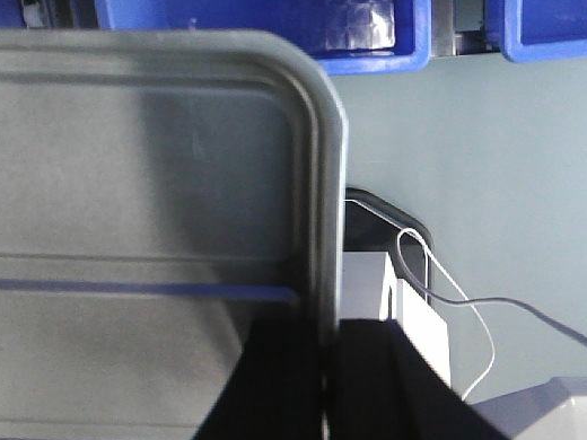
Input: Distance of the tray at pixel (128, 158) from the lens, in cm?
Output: ~11 cm
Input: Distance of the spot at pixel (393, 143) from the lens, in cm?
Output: ~104 cm
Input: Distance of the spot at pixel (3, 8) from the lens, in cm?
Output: ~76 cm
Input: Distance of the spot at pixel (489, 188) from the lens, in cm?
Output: ~102 cm
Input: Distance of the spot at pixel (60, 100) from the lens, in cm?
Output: ~11 cm
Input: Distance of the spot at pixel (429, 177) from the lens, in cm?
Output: ~104 cm
